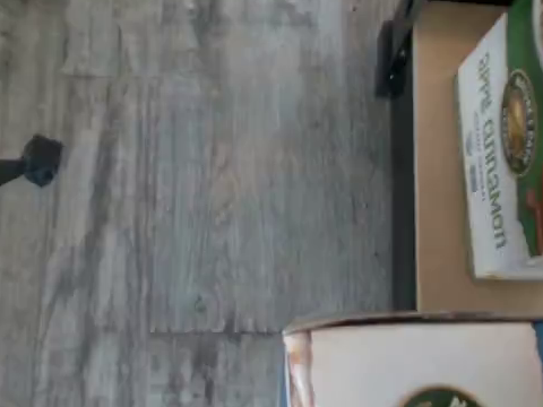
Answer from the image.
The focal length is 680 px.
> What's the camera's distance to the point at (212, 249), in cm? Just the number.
46.1
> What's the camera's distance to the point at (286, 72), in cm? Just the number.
49.5
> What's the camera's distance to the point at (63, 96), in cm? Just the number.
48.6
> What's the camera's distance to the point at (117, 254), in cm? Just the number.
45.8
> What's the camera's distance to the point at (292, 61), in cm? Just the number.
49.8
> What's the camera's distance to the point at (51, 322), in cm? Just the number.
44.6
